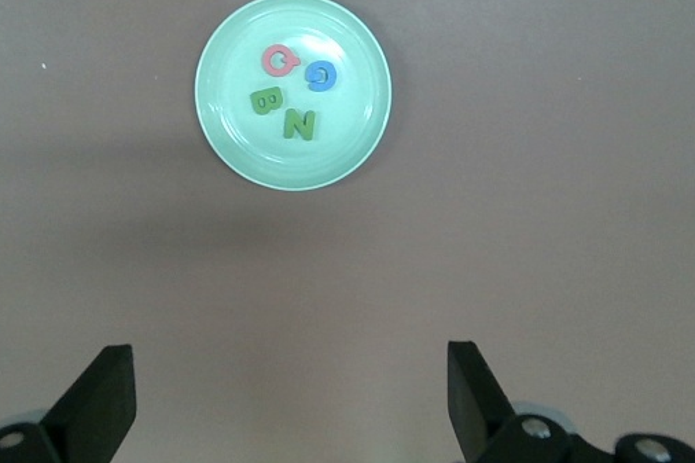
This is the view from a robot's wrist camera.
[request] how far to the pale mint plate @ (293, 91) from the fingertips
(in metres) Round it.
[reply] Approximately 0.41 metres.
